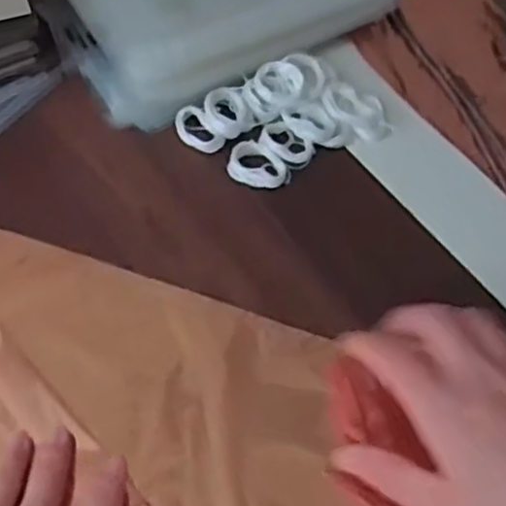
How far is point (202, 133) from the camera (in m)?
0.47
